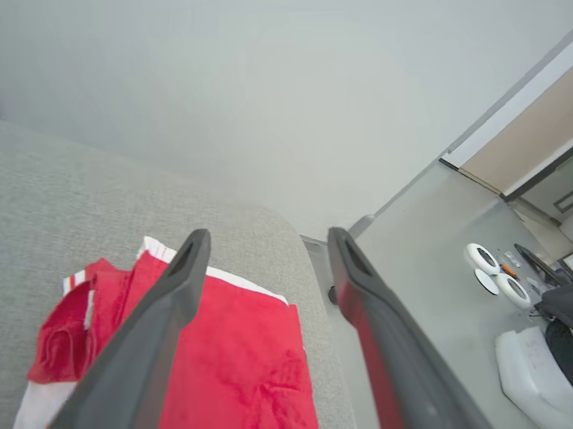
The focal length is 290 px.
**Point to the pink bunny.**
I don't see any pink bunny in this image.

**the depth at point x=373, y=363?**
around 7.2 cm

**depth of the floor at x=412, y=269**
around 145.2 cm

